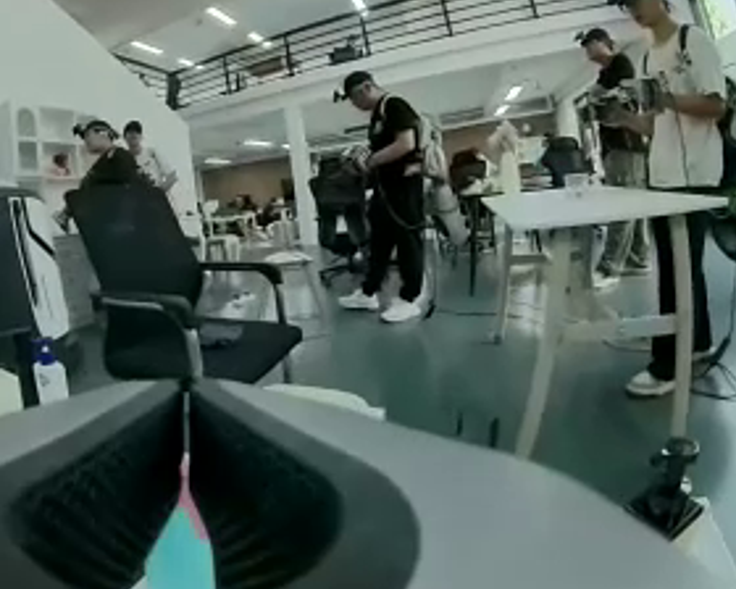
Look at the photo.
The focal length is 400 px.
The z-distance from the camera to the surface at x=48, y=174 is 7.7 ft.
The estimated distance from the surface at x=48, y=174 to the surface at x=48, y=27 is 4.8 ft.
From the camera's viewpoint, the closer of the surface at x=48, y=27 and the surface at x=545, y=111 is the surface at x=48, y=27.
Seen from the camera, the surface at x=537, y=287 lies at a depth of 9.8 ft.
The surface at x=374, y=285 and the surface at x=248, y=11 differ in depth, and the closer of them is the surface at x=374, y=285.
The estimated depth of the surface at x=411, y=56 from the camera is 16.1 ft.
